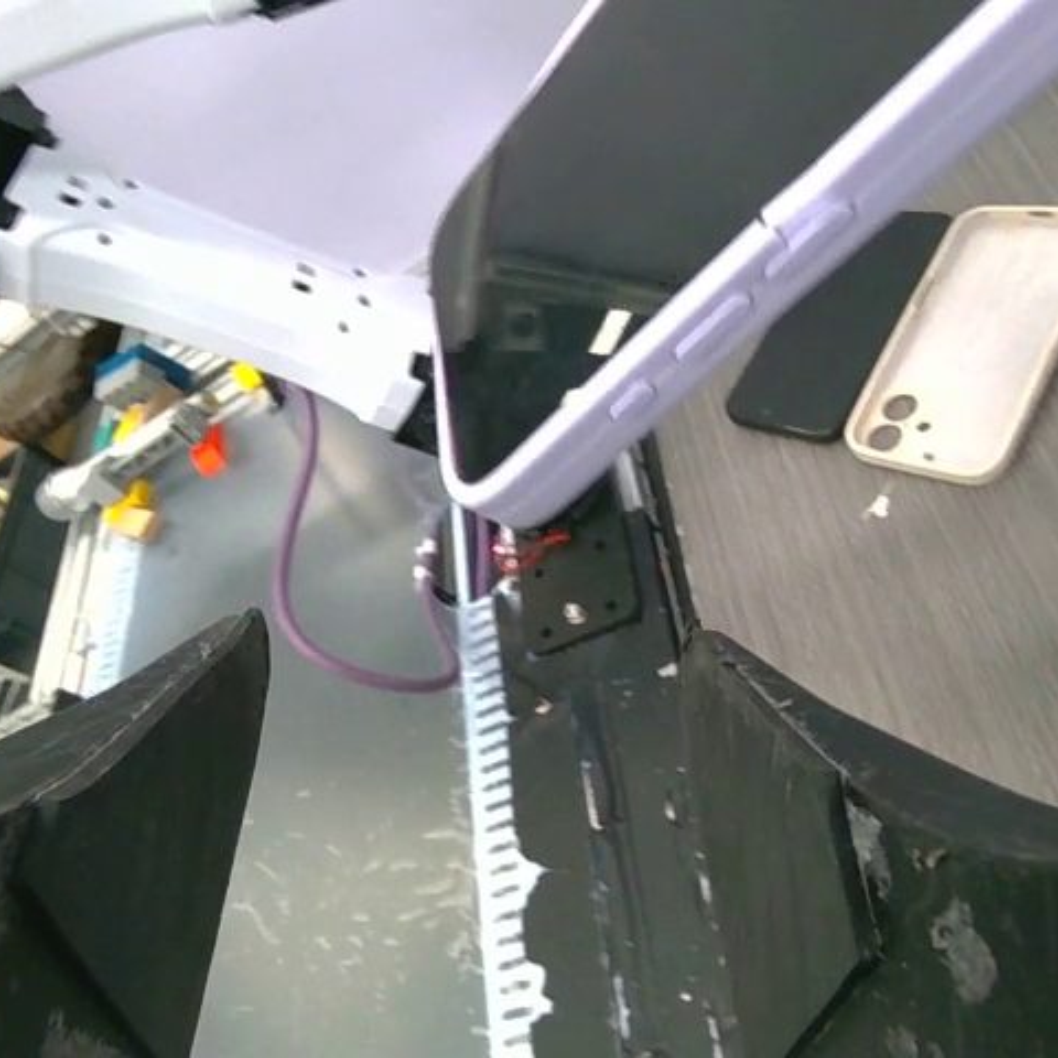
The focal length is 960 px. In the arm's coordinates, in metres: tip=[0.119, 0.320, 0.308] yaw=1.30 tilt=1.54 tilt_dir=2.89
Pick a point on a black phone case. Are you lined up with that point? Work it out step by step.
Black phone case: pixel (823, 342)
Where the gripper would land if it went straight down: (928, 987)
Gap right in the picture ≈ 0.032 m (as if seen from straight overhead; perspective puts the point's pixel left of the landing spot)
Gap up in the picture ≈ 0.312 m
Picture right, in the arm's axes = (cos(yaw), sin(yaw)) = (cos(1.30), sin(1.30)) = (0.267, 0.964)
Picture up, in the arm's axes = (-sin(yaw), cos(yaw)) = (-0.964, 0.267)
Move = gap right * picture right + gap up * picture up = 0.032 * (0.267, 0.964) + 0.312 * (-0.964, 0.267) = (-0.292, 0.114) m
Goal = tip + move = (0.119, 0.320) + (-0.292, 0.114) = (-0.173, 0.434) m
Length of the move = sqrt((-0.292)^2 + 0.114^2) = 0.313 m
Lined up (within 0.02 m)? 0.313 >= 0.02, so no
